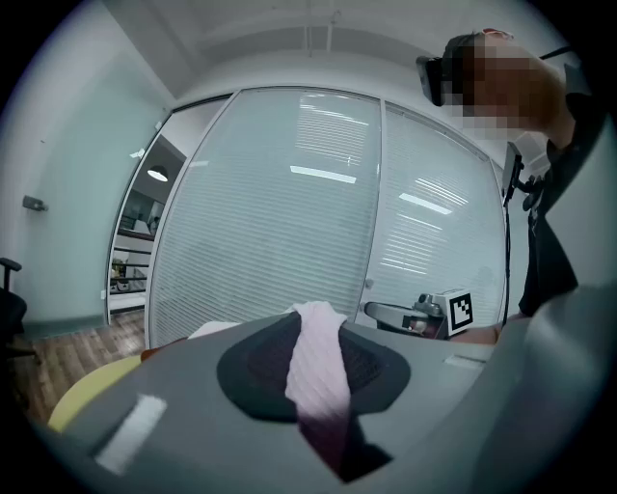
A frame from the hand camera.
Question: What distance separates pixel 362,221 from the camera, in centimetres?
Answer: Approx. 62.7 centimetres

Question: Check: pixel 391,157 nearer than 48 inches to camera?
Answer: Yes

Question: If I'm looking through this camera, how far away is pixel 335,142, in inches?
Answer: Approx. 27.3 inches

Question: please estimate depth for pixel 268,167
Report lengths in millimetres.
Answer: Approx. 679 millimetres

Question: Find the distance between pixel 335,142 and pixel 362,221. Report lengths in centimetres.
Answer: Approx. 47.2 centimetres

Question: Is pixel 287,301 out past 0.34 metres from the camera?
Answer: Yes

